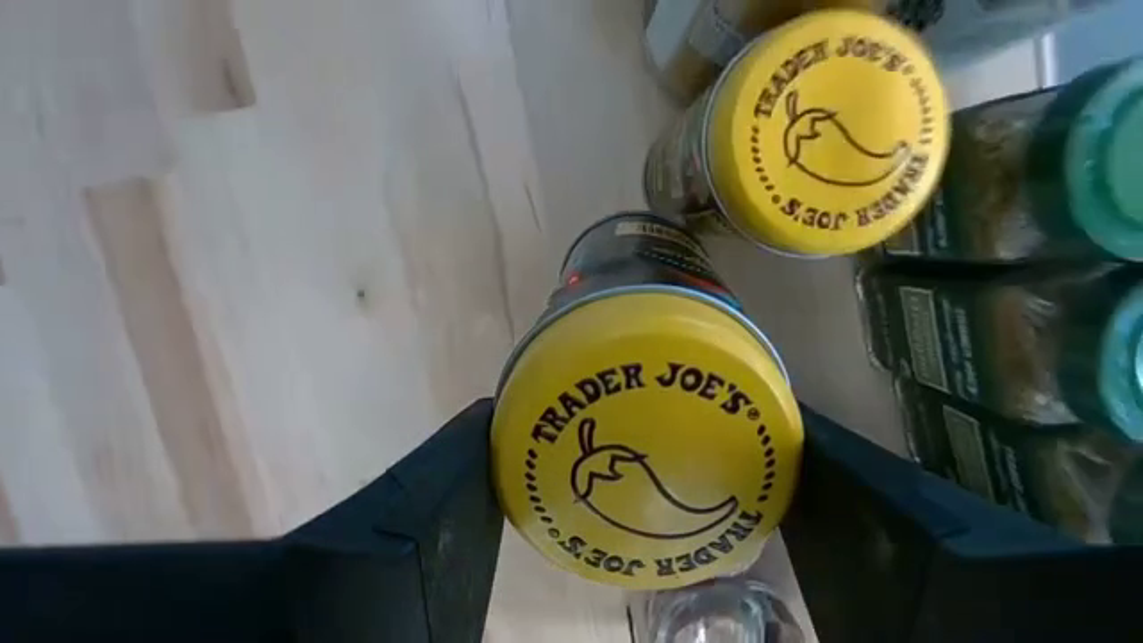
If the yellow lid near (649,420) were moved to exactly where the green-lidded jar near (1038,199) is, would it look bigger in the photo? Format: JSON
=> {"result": "no"}
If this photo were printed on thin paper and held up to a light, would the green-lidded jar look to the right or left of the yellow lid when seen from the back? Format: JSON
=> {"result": "left"}
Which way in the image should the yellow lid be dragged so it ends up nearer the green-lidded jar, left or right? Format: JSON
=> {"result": "right"}
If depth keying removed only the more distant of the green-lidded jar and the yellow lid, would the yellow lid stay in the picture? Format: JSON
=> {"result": "yes"}
